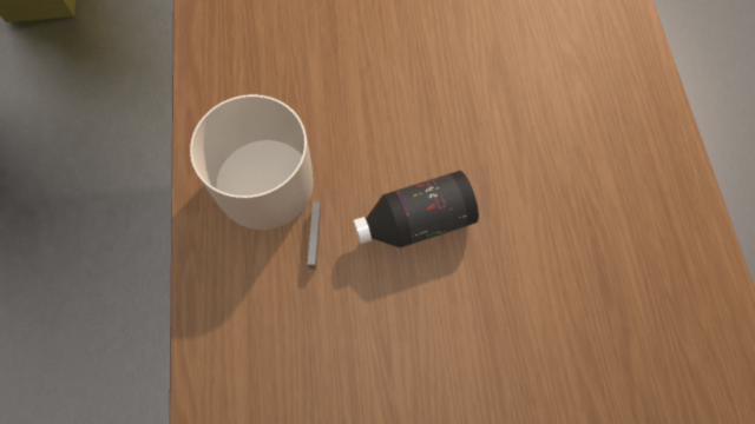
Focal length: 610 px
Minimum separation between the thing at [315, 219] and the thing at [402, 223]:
4.4 centimeters
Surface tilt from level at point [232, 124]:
89°
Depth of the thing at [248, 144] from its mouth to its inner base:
10.2 centimeters
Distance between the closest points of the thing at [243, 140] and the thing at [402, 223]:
6.8 centimeters
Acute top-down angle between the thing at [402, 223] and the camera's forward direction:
71°
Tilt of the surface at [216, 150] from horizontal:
88°
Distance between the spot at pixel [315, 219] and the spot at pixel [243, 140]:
14.7 centimeters
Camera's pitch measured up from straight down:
22°
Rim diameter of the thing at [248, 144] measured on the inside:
12.6 centimeters
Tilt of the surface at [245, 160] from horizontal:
0°
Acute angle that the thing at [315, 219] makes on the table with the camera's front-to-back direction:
2°
